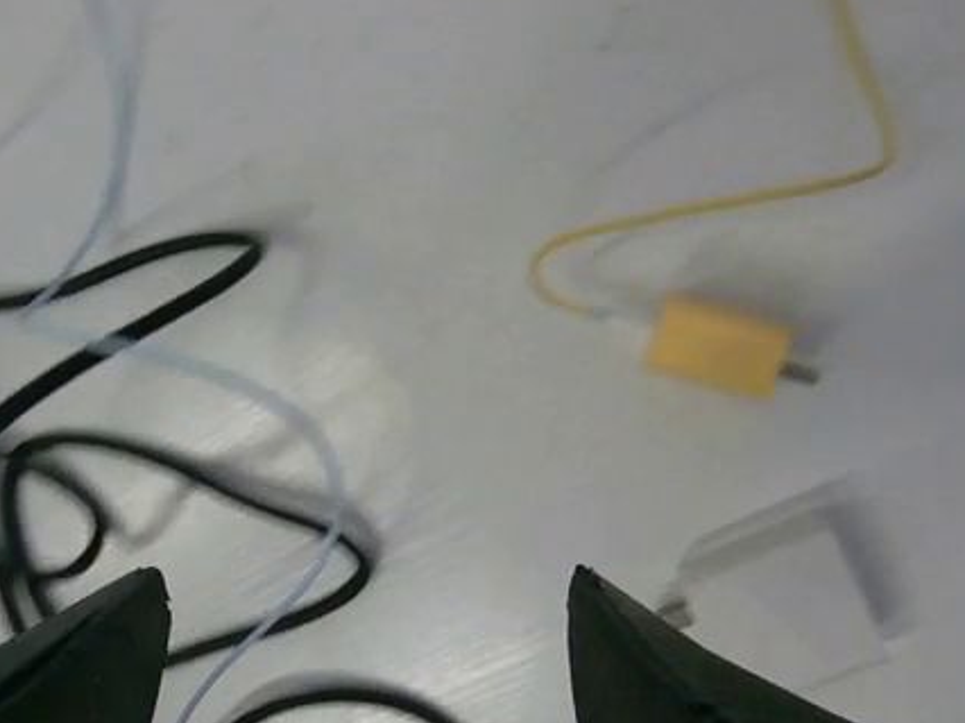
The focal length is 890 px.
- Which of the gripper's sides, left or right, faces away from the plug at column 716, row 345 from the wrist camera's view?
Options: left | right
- left
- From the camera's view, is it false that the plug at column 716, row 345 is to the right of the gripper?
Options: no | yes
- no
